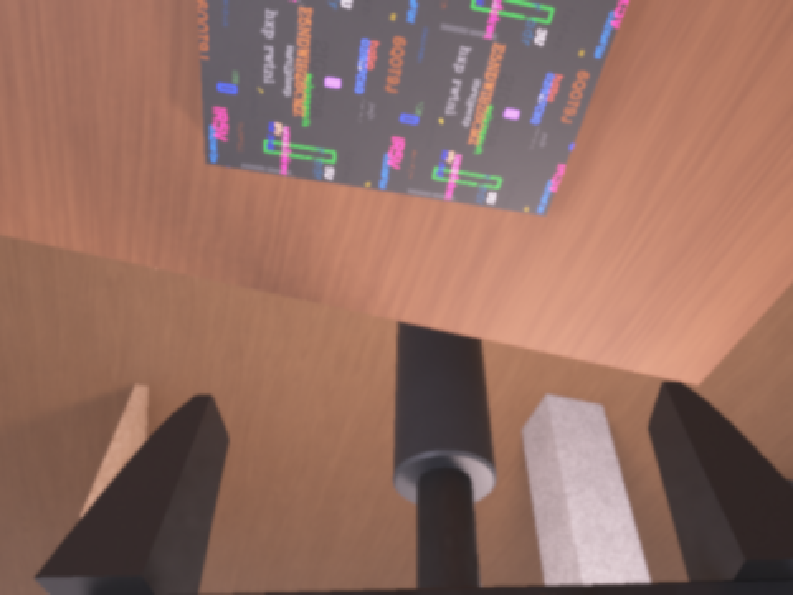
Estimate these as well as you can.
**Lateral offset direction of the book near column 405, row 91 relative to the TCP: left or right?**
Going by the photo, left.

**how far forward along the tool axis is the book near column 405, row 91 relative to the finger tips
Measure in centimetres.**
Approx. 21.4 cm.

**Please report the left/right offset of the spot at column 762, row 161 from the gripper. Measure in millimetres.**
Best guess: 193 mm to the right.

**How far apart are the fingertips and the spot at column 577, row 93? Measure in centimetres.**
22.8 cm from the fingertips.

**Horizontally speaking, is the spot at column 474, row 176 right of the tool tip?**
yes

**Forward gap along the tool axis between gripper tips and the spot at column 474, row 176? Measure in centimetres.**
Still 21.4 cm.

